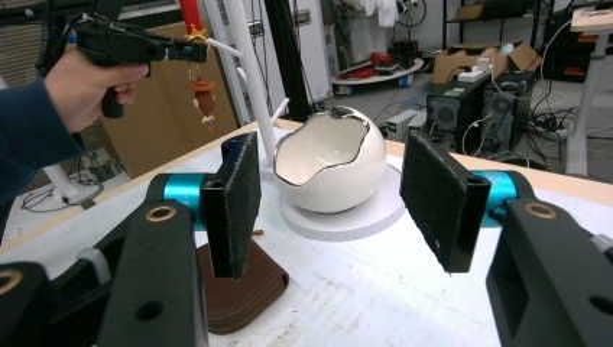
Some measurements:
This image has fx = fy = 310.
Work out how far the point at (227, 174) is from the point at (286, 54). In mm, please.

around 1508 mm

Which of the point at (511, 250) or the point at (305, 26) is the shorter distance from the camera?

the point at (511, 250)

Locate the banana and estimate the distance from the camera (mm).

not in the image

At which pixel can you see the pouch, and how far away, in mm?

(246, 288), 283 mm

